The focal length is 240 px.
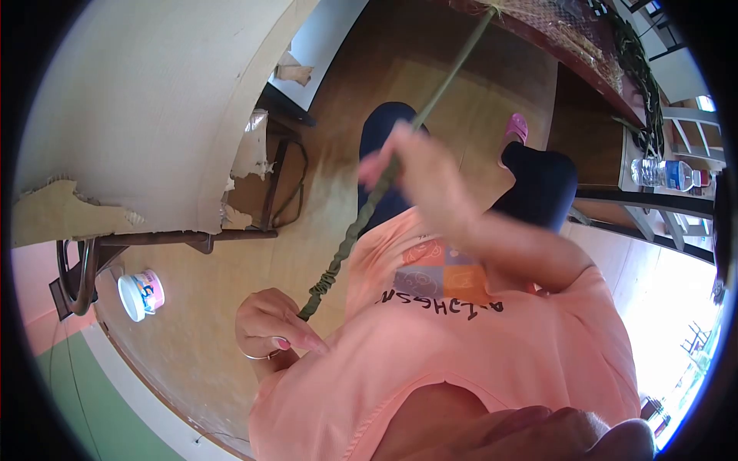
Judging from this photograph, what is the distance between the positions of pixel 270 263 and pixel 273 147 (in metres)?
0.493

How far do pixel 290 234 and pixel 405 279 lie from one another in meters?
0.733

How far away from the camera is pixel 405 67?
2.488 ft

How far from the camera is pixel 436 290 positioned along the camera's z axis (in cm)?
27.5

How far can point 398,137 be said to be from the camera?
214 mm

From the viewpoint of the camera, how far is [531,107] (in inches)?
28.80

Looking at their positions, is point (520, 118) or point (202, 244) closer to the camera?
point (202, 244)

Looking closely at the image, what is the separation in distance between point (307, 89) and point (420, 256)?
626 millimetres

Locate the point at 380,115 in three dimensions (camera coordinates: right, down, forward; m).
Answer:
(0.015, -0.224, 0.427)

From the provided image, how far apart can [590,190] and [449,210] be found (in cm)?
63.5

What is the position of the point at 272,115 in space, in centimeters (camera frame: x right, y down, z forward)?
(-34.9, -39.5, 70.0)

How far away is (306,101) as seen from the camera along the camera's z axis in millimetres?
652

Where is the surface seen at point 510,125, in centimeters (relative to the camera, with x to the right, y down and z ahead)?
(52.2, -39.0, 71.9)

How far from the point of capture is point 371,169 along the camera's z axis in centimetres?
22.5

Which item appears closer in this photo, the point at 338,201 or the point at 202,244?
the point at 202,244

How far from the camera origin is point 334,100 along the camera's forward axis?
2.633 feet

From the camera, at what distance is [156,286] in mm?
1079

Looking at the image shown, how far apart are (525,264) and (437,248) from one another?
0.124 m

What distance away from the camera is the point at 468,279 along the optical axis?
0.270 meters

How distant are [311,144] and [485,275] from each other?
30.91 inches
